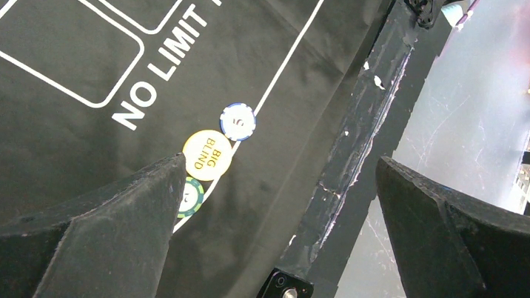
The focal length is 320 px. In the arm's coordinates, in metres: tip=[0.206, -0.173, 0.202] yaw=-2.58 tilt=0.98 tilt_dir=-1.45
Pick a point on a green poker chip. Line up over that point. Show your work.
Green poker chip: at (191, 203)
Going straight down, the gripper lands at: (176, 137)
Offset right in the image ≈ 0.013 m
Offset up in the image ≈ -0.065 m
Image right, in the arm's axes = (cos(yaw), sin(yaw)) = (cos(-2.58), sin(-2.58)) = (-0.846, -0.533)
Image up, in the arm's axes = (-sin(yaw), cos(yaw)) = (0.533, -0.846)
Move = offset right × image right + offset up × image up = 0.013 × (-0.846, -0.533) + (-0.065) × (0.533, -0.846) = (-0.046, 0.048) m
Goal = tip + move = (0.206, -0.173) + (-0.046, 0.048) = (0.160, -0.125) m
Length of the move = √((-0.046)² + 0.048²) = 0.066 m
Lined up to begin with (within 0.02 m)? 0.066 ≥ 0.02, so no
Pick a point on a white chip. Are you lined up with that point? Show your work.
White chip: at (238, 123)
Going straight down, the gripper lands at: (176, 137)
Offset right in the image ≈ 0.064 m
Offset up in the image ≈ 0.013 m
Image right, in the arm's axes = (cos(yaw), sin(yaw)) = (cos(-2.58), sin(-2.58)) = (-0.846, -0.533)
Image up, in the arm's axes = (-sin(yaw), cos(yaw)) = (0.533, -0.846)
Move = offset right × image right + offset up × image up = 0.064 × (-0.846, -0.533) + 0.013 × (0.533, -0.846) = (-0.047, -0.045) m
Goal = tip + move = (0.206, -0.173) + (-0.047, -0.045) = (0.159, -0.218) m
Length of the move = √((-0.047)² + (-0.045)²) = 0.065 m
Lined up (within 0.02 m)? 0.065 ≥ 0.02, so no
